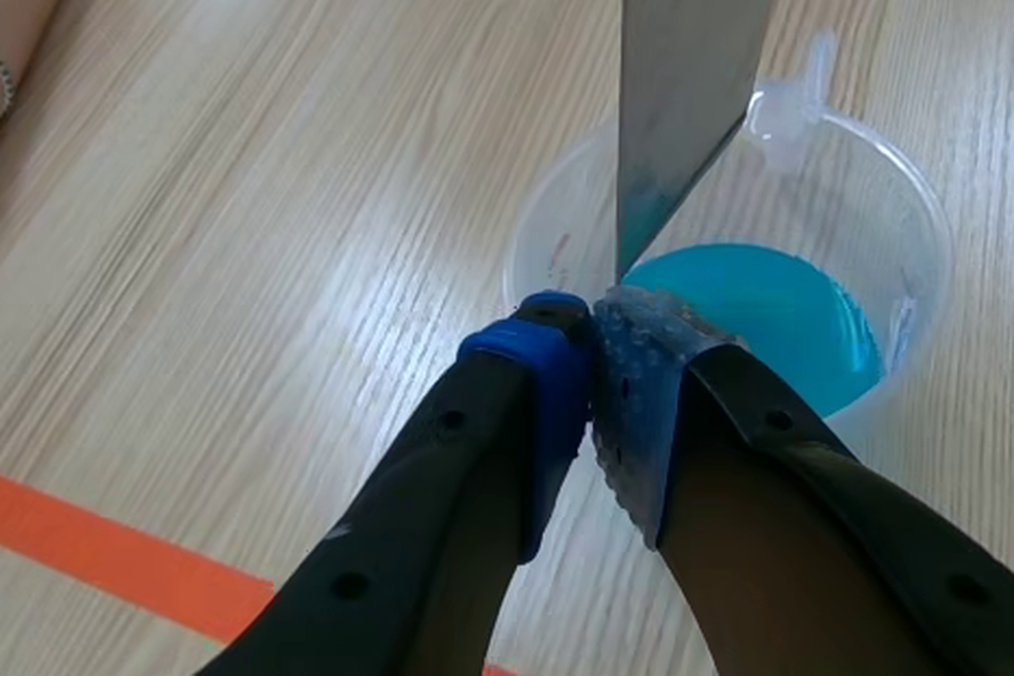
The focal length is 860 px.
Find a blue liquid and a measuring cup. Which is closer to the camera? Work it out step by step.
Blue liquid: pixel (761, 294), depth ≈ 24.6 cm
Measuring cup: pixel (808, 185), depth ≈ 21.6 cm
Compare the depths: 21.6 < 24.6
Closer to the camera: measuring cup
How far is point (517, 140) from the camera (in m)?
0.33
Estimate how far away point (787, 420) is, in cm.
8.7
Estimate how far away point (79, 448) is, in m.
0.30
